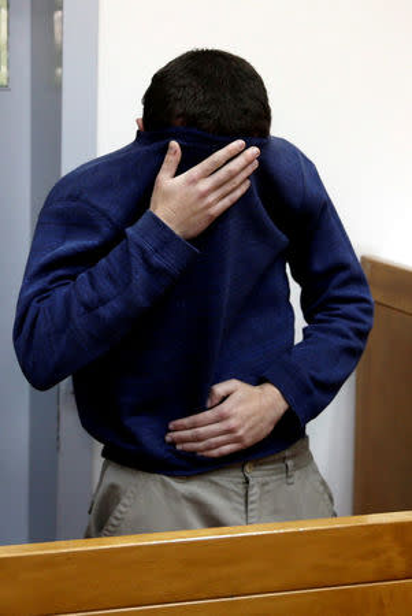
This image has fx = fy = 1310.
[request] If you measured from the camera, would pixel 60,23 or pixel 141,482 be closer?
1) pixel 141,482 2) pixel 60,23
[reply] 1) pixel 141,482
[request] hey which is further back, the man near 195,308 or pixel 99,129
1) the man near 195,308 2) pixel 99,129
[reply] 2) pixel 99,129
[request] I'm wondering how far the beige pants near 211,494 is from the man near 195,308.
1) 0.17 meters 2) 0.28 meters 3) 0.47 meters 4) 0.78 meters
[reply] 2) 0.28 meters
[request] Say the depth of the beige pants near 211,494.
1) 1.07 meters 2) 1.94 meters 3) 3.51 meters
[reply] 2) 1.94 meters
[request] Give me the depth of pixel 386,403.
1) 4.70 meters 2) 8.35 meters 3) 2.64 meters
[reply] 3) 2.64 meters
